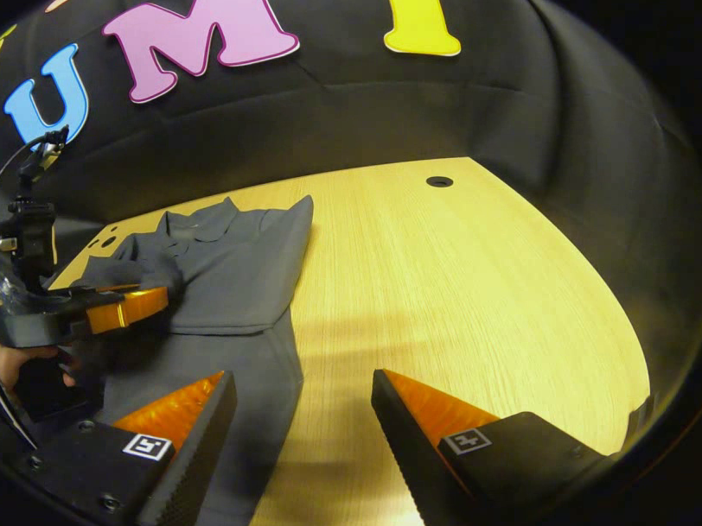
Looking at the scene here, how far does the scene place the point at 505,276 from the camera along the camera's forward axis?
11.76 inches

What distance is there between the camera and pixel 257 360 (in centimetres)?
24.5

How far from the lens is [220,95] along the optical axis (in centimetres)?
40.0

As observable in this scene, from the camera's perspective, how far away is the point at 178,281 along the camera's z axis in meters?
0.329

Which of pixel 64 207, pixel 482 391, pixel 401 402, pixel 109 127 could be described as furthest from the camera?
pixel 64 207

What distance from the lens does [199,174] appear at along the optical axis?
1.831ft

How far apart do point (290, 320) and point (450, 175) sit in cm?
46.6

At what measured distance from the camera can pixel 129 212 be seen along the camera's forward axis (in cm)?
59.8

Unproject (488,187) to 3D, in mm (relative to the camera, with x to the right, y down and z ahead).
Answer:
(279, -162, 483)

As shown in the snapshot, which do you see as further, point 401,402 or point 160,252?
point 160,252

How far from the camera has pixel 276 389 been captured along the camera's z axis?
21.9cm

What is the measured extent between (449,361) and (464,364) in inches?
0.58

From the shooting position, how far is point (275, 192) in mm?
580

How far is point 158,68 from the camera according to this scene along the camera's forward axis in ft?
0.989

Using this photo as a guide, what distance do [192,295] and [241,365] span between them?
15.3 cm

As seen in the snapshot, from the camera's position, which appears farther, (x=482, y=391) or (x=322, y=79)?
(x=322, y=79)

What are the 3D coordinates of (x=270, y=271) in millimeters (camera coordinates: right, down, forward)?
(-94, 12, 315)

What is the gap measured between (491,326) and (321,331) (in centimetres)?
17.5

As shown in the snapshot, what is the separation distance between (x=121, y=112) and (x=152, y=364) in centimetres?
57.5

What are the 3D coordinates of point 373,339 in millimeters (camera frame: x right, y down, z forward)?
(24, 84, 259)

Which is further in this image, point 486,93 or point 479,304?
point 486,93

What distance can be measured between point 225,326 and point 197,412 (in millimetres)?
203

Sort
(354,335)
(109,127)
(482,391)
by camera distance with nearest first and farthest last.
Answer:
1. (482,391)
2. (354,335)
3. (109,127)
